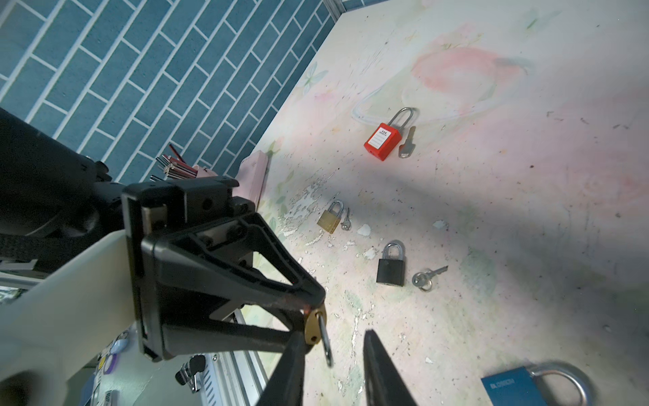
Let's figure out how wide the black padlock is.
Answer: about 3.0 cm
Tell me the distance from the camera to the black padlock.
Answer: about 27.4 cm
